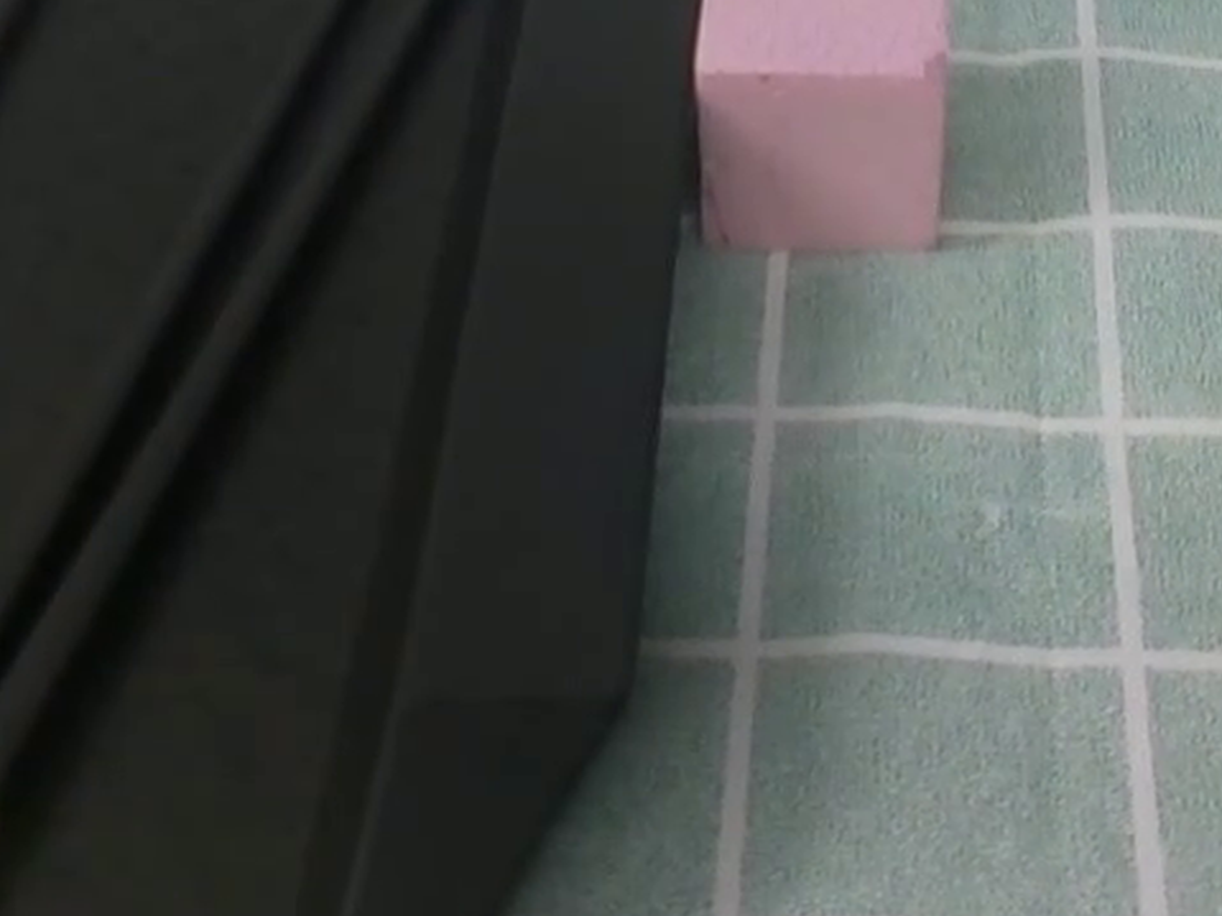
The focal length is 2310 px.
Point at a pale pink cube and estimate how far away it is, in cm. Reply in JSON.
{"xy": [820, 82], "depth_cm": 33.6}
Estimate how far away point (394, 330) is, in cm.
33.9
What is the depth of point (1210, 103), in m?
0.376
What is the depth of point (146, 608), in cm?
30.2
